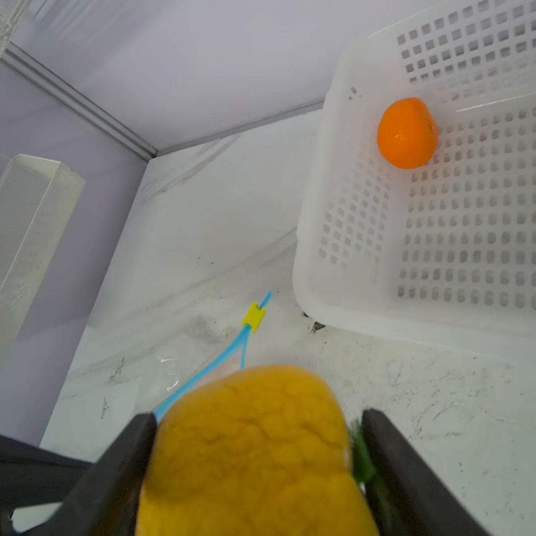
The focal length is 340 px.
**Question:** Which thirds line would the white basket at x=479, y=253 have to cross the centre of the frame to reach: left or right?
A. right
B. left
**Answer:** B.

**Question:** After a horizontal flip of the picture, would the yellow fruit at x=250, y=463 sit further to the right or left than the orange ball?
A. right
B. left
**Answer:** A.

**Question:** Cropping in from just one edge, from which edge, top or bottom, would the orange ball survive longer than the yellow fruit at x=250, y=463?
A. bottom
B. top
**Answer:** A.

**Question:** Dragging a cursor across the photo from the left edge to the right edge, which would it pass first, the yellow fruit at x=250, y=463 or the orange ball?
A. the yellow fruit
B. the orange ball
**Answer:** A.

